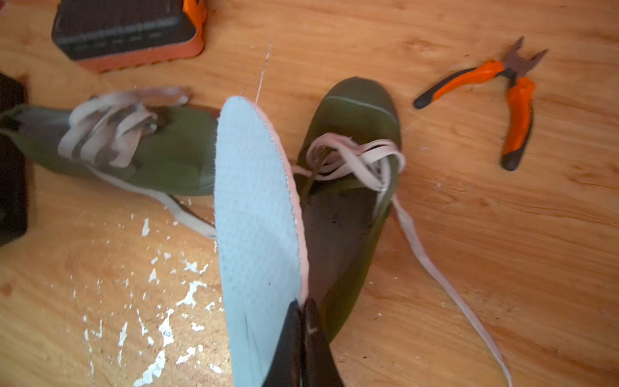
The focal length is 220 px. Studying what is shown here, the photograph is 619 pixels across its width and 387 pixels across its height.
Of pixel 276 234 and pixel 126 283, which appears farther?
pixel 126 283

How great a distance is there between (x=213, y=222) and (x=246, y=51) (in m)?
0.24

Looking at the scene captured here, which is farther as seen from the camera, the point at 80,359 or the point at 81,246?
the point at 81,246

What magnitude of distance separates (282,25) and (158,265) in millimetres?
355

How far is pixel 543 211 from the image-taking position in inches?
8.90

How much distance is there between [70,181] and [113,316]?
18.4cm

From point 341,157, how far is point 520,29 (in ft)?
1.10

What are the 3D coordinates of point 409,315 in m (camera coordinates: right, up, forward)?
(0.105, -0.115, 0.212)

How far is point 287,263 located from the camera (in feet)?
0.33

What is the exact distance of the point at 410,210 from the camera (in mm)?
240

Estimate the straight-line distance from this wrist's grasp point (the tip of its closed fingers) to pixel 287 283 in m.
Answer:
0.01

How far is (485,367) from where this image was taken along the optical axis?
195 millimetres

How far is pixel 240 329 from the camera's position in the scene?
0.13m

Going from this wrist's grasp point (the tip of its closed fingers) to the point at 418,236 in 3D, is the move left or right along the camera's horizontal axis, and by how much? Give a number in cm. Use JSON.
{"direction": "right", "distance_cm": 12.3}

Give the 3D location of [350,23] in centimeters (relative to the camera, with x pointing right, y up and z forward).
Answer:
(7.2, 22.9, 32.3)

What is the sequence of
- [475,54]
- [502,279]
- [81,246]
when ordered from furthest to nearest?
[475,54] > [81,246] > [502,279]

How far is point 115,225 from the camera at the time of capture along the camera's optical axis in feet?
0.88

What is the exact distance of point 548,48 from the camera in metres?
0.28

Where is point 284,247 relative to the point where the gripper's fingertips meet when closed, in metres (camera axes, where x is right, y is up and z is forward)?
(-0.009, 0.025, 0.006)

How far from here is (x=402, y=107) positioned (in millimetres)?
276

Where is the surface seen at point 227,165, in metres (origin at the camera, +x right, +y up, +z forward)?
(-0.048, 0.014, 0.140)

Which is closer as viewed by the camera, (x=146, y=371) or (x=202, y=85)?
(x=146, y=371)

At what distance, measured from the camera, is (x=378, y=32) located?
12.34 inches

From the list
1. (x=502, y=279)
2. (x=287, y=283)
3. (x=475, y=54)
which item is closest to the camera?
(x=287, y=283)

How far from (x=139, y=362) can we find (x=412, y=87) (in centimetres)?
43.0

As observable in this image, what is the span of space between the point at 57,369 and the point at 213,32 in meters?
0.44

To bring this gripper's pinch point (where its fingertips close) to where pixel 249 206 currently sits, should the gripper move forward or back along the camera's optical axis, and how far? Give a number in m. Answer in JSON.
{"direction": "forward", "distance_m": 0.032}
